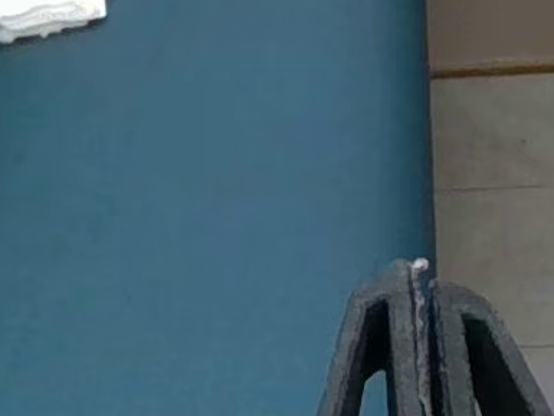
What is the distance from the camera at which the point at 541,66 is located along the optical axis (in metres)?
1.749

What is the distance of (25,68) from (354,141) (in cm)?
39.8

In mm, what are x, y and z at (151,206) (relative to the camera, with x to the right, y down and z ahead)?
(-108, 1, 841)

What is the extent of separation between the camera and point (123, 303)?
0.753 m

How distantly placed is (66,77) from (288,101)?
0.251 meters

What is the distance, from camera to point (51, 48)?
1079 millimetres

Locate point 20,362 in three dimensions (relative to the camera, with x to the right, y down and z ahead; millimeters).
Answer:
(-195, 119, 719)

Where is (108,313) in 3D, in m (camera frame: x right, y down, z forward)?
(-0.132, 0.085, 0.747)

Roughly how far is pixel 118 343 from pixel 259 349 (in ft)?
0.364

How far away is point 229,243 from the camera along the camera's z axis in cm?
79.0

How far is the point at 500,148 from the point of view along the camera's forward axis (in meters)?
1.596

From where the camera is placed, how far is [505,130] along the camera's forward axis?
5.364 feet

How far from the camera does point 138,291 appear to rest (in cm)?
76.2

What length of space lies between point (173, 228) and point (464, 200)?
800 mm

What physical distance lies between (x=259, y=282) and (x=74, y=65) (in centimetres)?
41.4

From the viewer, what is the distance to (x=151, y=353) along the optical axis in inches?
27.86

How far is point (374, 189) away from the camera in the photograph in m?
0.815
